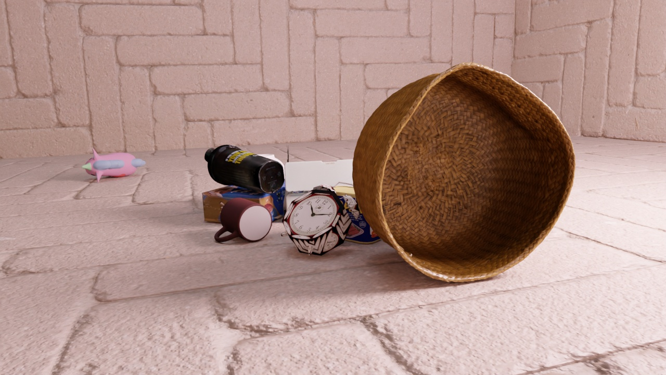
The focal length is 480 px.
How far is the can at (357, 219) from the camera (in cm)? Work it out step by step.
Opposite edges: (336, 185), (367, 244)
True size parallel to the image plane ≈ 12.6 cm
Size in the image = √((367 − 336)² + (244 − 185)²) = 67 px
Distance from the camera = focal length × true size / size in the image = 480 × 12.6 / 67 = 90.3 cm
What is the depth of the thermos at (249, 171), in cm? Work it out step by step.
Opposite edges: (204, 159), (284, 174)
True size parallel to the image plane ≈ 18.1 cm
Size in the image = √((284 − 204)² + (174 − 159)²) = 81 px
Distance from the camera = focal length × true size / size in the image = 480 × 18.1 / 81 = 107.3 cm
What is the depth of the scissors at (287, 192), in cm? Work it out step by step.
Opposite edges: (287, 145), (286, 211)
True size parallel to the image plane ≈ 15.0 cm
Size in the image = √((287 − 286)² + (211 − 145)²) = 66 px
Distance from the camera = focal length × true size / size in the image = 480 × 15.0 / 66 = 109.1 cm
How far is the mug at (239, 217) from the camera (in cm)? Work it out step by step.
Opposite edges: (220, 220), (272, 220)
True size parallel to the image plane ≈ 10.1 cm
Size in the image = 272 − 220 = 52 px
Distance from the camera = focal length × true size / size in the image = 480 × 10.1 / 52 = 93.2 cm
